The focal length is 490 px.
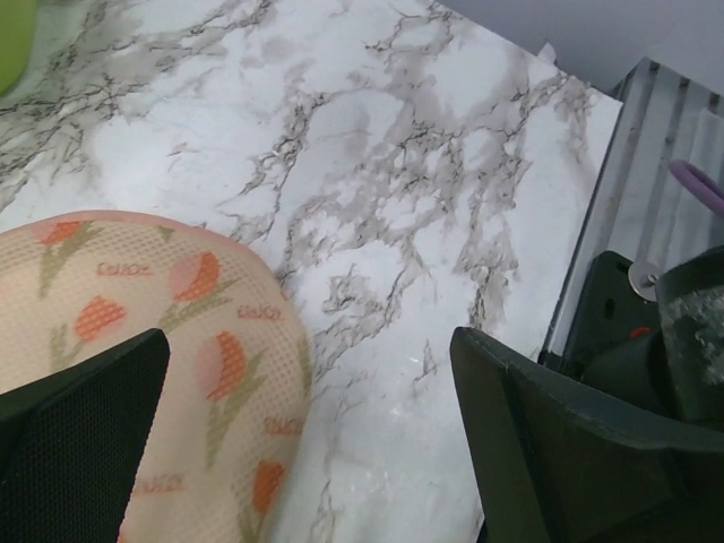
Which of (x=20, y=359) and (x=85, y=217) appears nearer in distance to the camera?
(x=20, y=359)

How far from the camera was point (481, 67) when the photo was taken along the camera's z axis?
1.299 ft

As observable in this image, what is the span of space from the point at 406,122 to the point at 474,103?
0.204 ft

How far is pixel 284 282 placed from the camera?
282 mm

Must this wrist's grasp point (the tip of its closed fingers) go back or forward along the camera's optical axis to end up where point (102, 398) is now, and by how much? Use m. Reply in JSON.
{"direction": "back", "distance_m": 0.044}

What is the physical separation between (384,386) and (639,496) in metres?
0.213

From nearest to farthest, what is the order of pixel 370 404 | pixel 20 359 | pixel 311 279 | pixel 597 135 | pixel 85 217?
pixel 20 359
pixel 85 217
pixel 370 404
pixel 311 279
pixel 597 135

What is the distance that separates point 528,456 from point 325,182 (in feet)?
0.802

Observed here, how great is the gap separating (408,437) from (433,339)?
5.8 cm

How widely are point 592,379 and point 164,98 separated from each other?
1.015 ft

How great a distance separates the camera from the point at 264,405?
0.682 feet

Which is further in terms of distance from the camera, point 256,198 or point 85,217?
point 256,198

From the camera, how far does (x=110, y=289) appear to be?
0.692ft

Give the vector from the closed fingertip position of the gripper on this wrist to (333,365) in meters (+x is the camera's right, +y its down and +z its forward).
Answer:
(0.000, 0.032, 0.121)

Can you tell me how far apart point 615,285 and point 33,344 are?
0.333 meters

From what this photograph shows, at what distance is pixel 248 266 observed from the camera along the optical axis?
238 millimetres

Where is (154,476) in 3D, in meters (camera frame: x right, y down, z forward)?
(-0.081, 0.080, 0.184)

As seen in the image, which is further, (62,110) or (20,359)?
(62,110)

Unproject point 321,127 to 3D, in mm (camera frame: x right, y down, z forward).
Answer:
(-28, -98, 333)

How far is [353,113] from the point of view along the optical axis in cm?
34.5

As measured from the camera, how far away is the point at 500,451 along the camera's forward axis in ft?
0.370

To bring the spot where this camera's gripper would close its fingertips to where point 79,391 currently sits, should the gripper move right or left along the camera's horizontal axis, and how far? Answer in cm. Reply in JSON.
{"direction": "left", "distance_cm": 4.0}

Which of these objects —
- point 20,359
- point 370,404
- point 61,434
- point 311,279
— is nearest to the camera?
point 61,434

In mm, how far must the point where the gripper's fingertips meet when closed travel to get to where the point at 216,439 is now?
81

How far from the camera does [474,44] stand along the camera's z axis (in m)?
0.406

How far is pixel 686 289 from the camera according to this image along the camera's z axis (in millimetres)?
203

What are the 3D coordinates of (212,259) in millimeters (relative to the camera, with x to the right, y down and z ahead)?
(-73, -6, 233)
